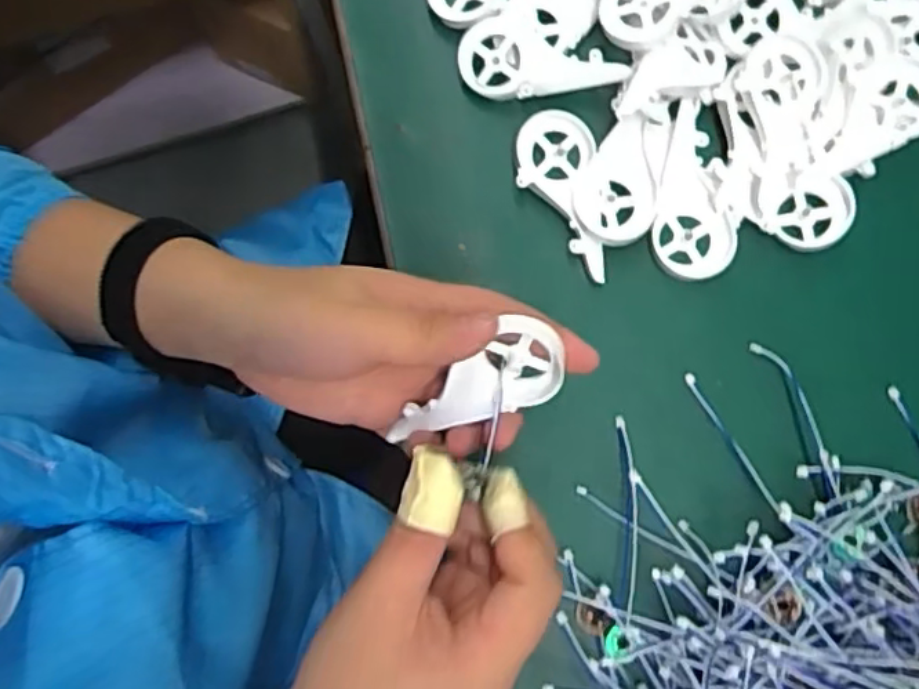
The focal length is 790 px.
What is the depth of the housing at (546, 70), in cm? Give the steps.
Opposite edges: (477, 22), (618, 84)
Actual span ≈ 8.7 cm
Apparent span = √((618 − 477)² + (84 − 22)²) = 154 px
Depth = focal length × actual span ÷ apparent span = 790 × 8.7 ÷ 154 = 44.6 cm
